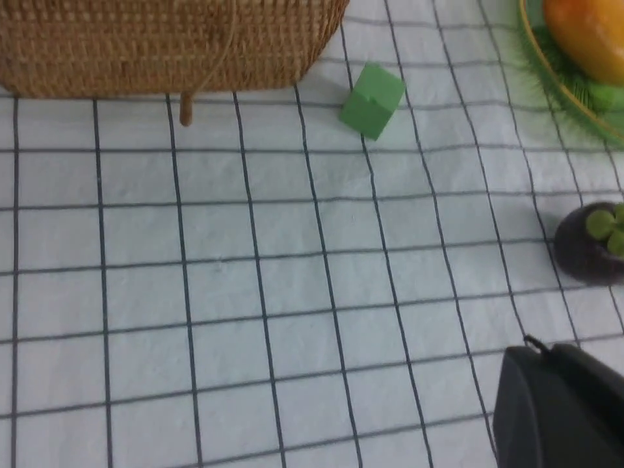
- the point at [305, 420] range from camera (centimeters): 35.5
- depth reading for the point at [131, 274] (centimeters): 35.6
- estimated 3D distance, the point at [302, 194] to the point at [131, 274] (centimeters): 12.8
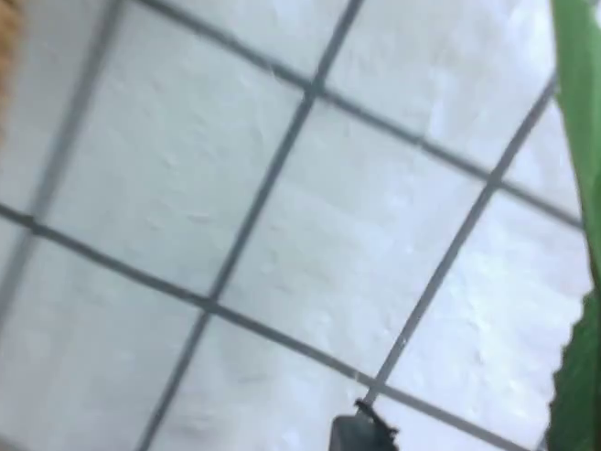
- the point at [290, 218] range from camera (centimeters): 16.9
- depth reading for the point at [369, 434] (centimeters): 10.7
- estimated 3D distance, the point at [508, 103] to the point at [369, 434] (centimeters): 8.8
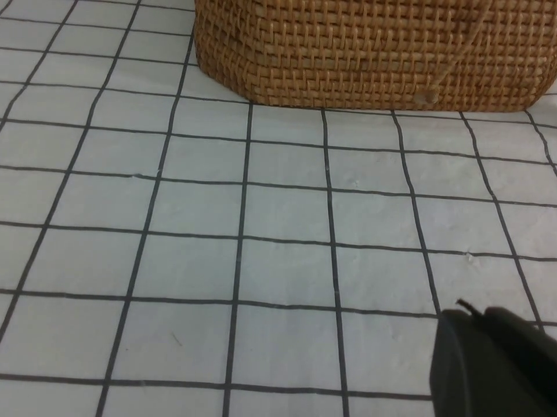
- the point at [495, 285] range from camera (centimeters): 25.5
- depth reading for the point at [502, 77] (centimeters): 33.7
- estimated 3D distance, the point at [264, 117] to the point at [502, 77] (centimeters): 15.3
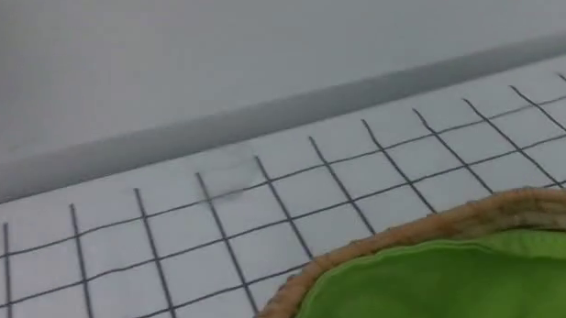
- the point at [44, 86] range from camera (centimeters): 77.1
- depth reading for the point at [7, 89] (centimeters): 77.3
- estimated 3D distance, the point at [7, 89] to the point at [17, 1] (centimeters): 24.7
